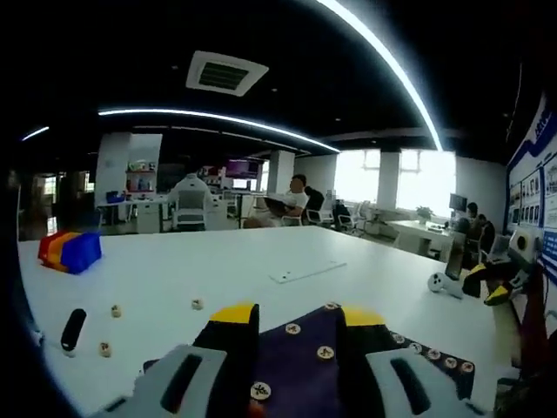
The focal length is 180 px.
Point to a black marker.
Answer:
(72, 330)

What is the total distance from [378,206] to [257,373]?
206.08 inches

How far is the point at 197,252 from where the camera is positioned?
59.2 centimetres

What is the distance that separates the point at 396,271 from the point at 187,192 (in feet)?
8.25

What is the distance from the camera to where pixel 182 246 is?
25.00 inches

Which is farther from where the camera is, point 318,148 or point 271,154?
point 271,154

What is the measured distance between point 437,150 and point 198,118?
5.94 m

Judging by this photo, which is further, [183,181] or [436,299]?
[183,181]

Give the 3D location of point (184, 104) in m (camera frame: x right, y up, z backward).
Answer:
(-2.032, 2.275, -2.504)

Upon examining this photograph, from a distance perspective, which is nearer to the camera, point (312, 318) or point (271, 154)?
point (312, 318)

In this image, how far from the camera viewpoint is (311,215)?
3721mm

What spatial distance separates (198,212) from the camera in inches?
93.17

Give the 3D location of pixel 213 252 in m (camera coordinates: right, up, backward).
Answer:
(-0.281, -0.102, -0.615)

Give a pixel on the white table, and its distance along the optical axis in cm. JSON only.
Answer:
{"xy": [261, 266], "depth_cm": 56.2}

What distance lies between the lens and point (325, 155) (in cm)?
603.7

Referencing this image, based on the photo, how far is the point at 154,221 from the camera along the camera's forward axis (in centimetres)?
230.9

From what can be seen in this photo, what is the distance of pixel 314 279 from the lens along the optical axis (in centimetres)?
50.5

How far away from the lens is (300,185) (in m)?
2.66

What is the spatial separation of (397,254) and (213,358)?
0.91 metres

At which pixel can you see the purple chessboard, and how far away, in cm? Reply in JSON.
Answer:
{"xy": [305, 374], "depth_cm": 19.0}
